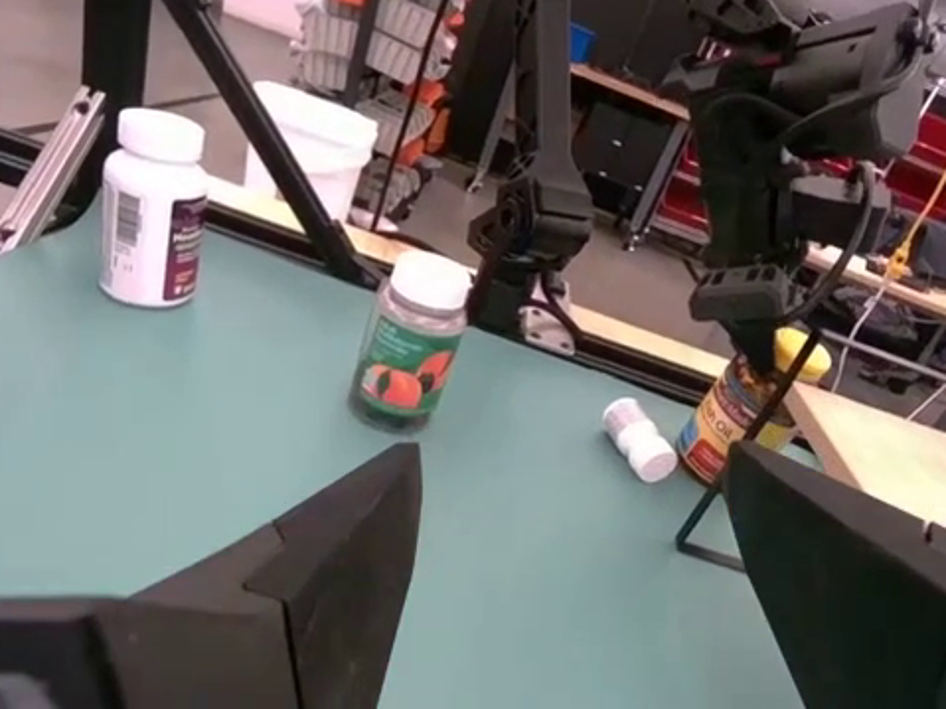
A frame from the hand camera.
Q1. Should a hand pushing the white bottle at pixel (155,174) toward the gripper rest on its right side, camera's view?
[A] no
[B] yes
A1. [A] no

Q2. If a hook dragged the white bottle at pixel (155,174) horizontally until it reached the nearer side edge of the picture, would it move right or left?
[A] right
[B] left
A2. [B] left

